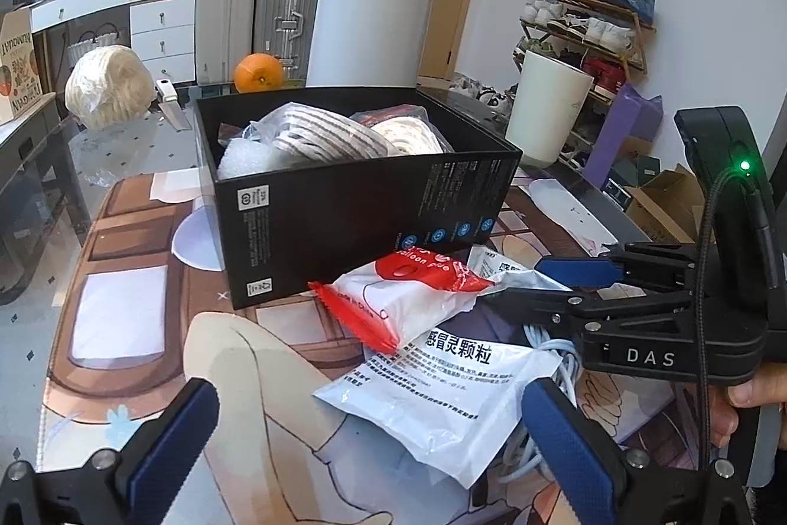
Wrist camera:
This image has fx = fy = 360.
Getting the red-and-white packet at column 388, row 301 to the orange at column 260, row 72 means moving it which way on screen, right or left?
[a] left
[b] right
a
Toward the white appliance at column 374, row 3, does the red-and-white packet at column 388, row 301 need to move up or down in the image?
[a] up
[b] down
a
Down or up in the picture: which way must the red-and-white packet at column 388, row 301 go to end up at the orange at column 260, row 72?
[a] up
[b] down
a
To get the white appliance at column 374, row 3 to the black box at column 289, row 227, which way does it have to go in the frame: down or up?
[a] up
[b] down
b
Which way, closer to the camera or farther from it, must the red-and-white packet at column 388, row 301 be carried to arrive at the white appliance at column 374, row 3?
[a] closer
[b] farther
b
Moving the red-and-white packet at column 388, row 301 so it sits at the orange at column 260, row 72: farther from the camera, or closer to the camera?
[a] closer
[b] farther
b
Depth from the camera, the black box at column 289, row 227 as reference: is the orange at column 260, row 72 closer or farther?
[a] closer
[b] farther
b
